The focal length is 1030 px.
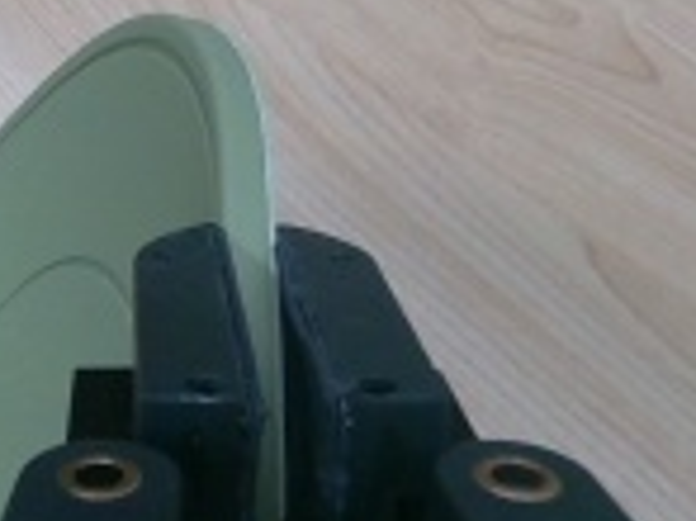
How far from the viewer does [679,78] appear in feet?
0.896

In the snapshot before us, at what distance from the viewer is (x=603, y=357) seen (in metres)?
0.238

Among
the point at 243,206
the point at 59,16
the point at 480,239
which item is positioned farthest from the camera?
the point at 59,16

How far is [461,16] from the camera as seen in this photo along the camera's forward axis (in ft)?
0.926

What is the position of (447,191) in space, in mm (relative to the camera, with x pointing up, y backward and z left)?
(17, -256, -23)

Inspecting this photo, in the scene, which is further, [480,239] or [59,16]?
[59,16]

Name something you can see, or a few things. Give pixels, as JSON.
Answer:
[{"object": "top plate", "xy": [30, 319]}]

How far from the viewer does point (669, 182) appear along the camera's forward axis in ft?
0.850

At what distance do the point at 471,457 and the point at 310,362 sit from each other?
0.015 meters

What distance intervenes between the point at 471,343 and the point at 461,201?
0.037m

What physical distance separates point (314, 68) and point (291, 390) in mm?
191

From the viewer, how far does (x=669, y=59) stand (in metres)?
0.276

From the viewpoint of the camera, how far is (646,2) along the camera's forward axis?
285 mm

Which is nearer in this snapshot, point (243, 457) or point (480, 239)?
point (243, 457)

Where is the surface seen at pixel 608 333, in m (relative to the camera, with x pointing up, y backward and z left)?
(-0.016, -0.241, -0.055)

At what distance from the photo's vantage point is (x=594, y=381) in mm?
235

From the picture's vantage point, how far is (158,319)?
8.8cm
